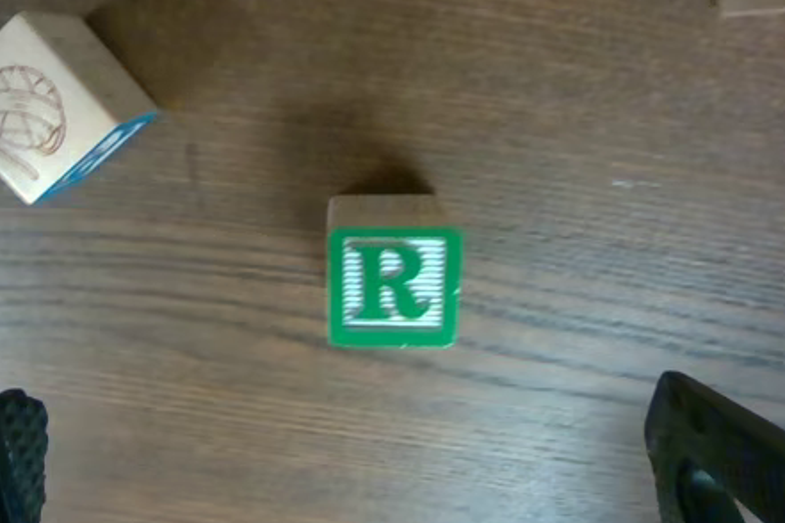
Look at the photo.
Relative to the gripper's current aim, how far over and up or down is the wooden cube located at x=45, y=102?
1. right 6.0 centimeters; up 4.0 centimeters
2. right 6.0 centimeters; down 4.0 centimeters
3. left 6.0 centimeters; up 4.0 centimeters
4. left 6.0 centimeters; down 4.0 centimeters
3.
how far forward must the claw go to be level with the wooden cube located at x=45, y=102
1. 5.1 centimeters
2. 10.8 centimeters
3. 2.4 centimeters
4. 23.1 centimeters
1.
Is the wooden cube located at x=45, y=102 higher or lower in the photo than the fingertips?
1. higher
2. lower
1.
